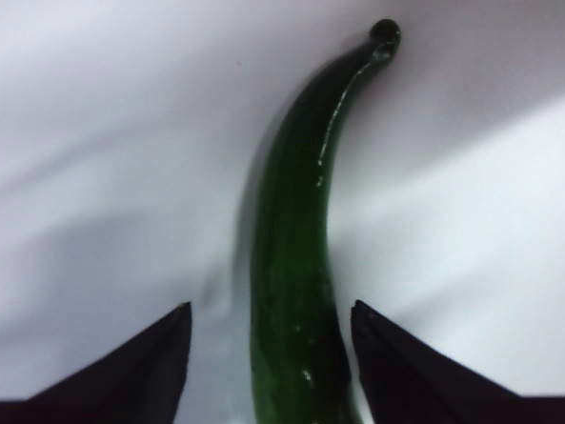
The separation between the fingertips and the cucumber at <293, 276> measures 2 cm.
